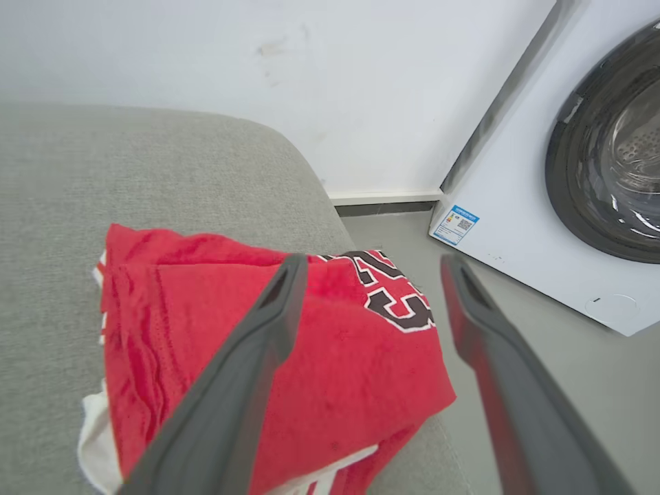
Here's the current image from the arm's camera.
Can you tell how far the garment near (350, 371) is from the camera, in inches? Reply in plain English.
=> Relative to the camera, the garment near (350, 371) sits at a depth of 7.2 in.
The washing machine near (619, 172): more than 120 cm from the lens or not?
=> no
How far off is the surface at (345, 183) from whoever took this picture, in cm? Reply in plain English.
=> The surface at (345, 183) lies at roughly 73.8 cm from the camera.
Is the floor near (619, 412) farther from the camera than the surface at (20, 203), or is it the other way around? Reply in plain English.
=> Out of the floor near (619, 412) and the surface at (20, 203), the one further from the camera is the floor near (619, 412).
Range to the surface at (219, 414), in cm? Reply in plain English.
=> Looking through the camera, the surface at (219, 414) is about 6.3 cm away.
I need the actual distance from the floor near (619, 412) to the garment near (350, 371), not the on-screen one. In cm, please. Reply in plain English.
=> As the crow flies, the floor near (619, 412) to the garment near (350, 371) is 77.6 cm.
